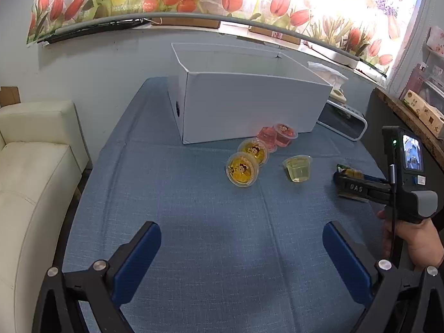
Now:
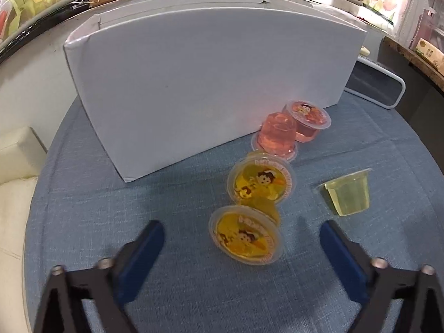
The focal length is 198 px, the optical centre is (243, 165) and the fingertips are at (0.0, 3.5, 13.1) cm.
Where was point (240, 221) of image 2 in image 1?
[242, 159]
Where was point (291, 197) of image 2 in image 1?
[266, 164]
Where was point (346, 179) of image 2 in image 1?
[297, 159]
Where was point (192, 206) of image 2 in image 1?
[218, 160]
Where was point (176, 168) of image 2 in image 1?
[212, 143]
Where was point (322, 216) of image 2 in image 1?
[282, 179]
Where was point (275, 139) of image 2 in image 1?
[263, 140]
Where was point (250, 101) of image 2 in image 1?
[255, 118]
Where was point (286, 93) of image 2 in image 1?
[274, 118]
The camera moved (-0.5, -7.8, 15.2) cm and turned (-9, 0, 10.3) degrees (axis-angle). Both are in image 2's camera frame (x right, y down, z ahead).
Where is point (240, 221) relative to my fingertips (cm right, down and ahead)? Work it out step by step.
Same point in image 1: (242, 159)
Lens distortion: small
Corrected for the turn = (242, 159) rotated by (9, 0, -10.3) degrees = (238, 128)
Disparity in y = 128 - 221 = -93 px
Pixels from centre = 128 - 165 = -37 px
Depth = (focal length * move down - pixels from centre * move ahead) / disparity = (198 * (-7.8) - (-37) * 15.2) / (-93) = (-1544.4 - (-562.4)) / (-93) = -982 / (-93) = 10.6 cm
Right of the camera = (x - centre x) * depth / focal length = (240 - 243) * 10.6 / 198 = -0.2 cm
Down from the camera = (y - centre y) * depth / focal length = (221 - 165) * 10.6 / 198 = 3.0 cm
From the fingertips = (right, down, depth) - fingertips = (-0.2, 3.0, 10.6) - (0.0, 3.5, 13.1) = (-0.2, -0.5, -2.5) cm
Between the fingers? maybe
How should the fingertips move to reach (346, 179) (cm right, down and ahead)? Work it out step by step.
Same point in image 1: (297, 159)
Lens distortion: large, but it mostly cancels out here
Corrected for the turn = (297, 159) rotated by (9, 0, -10.3) degrees = (293, 118)
Disparity in y = 118 - 179 = -61 px
Pixels from centre = 118 - 165 = -47 px
Depth = (focal length * move down - pixels from centre * move ahead) / disparity = (198 * (-7.8) - (-47) * 15.2) / (-61) = (-1544.4 - (-714.4)) / (-61) = -830 / (-61) = 13.6 cm
Right of the camera: about 7.9 cm
Down from the camera: about 1.0 cm
From the fingertips = (right, down, depth) - fingertips = (7.9, 1.0, 13.6) - (0.0, 3.5, 13.1) = (7.9, -2.5, 0.5) cm
Between the fingers? no
